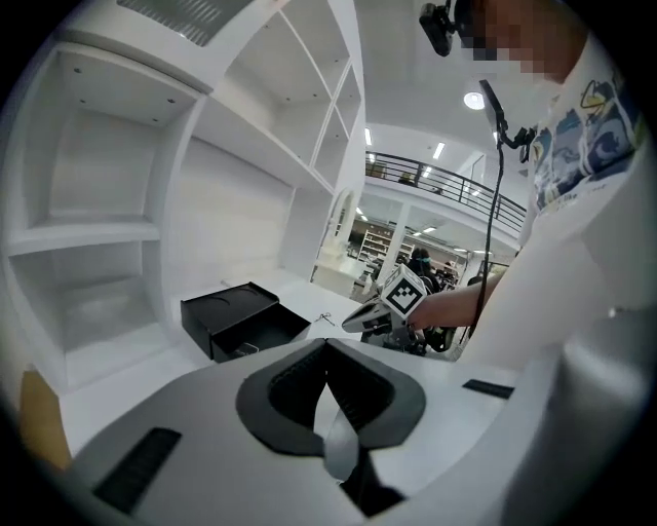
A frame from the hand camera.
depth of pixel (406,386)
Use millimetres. 50 mm or so.
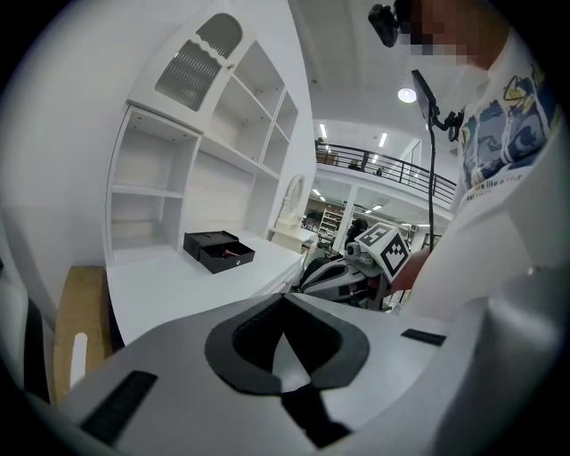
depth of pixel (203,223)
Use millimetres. 811 mm or so.
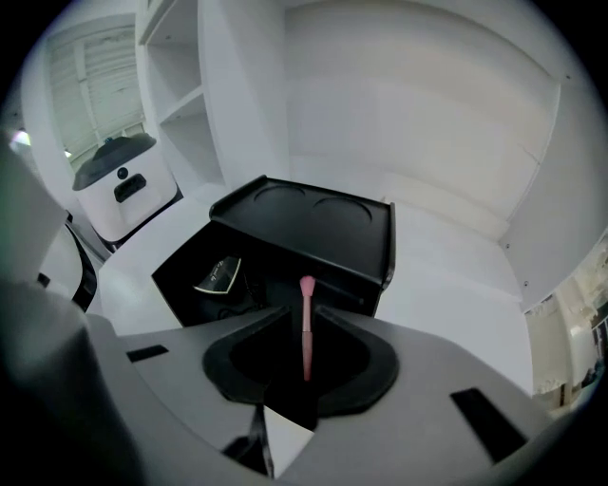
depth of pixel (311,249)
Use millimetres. 149 mm or so.
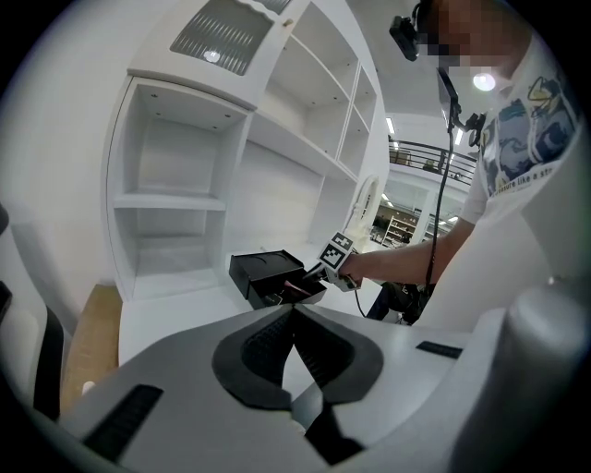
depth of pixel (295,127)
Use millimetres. 597 mm or so.
